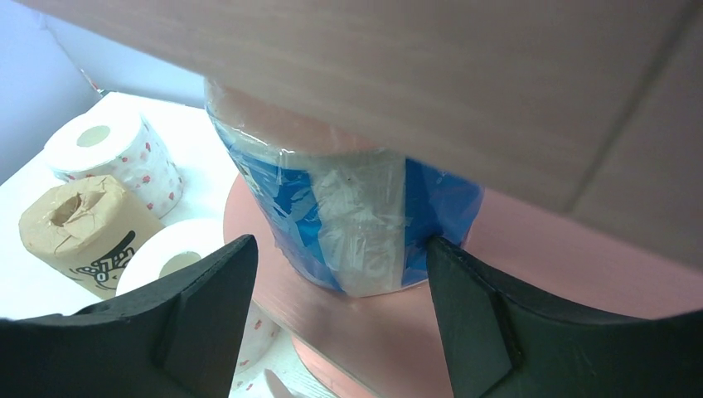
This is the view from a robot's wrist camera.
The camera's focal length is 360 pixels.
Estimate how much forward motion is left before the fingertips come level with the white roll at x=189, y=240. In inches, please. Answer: About 3.6 in, forward only.
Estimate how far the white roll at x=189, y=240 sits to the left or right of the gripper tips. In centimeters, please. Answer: Just about 13.5 cm left.
